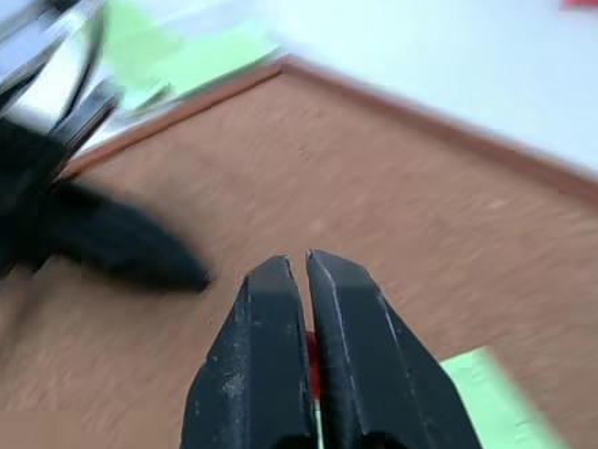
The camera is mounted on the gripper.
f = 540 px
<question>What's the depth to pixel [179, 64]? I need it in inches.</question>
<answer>15.8 in</answer>
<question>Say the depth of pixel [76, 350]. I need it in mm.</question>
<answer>200 mm</answer>
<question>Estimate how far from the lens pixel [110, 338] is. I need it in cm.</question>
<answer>20.2 cm</answer>
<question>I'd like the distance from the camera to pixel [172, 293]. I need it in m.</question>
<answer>0.216 m</answer>
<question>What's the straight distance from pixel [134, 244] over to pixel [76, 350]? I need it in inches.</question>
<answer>1.8 in</answer>
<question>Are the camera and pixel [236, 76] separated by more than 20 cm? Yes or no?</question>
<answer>Yes</answer>
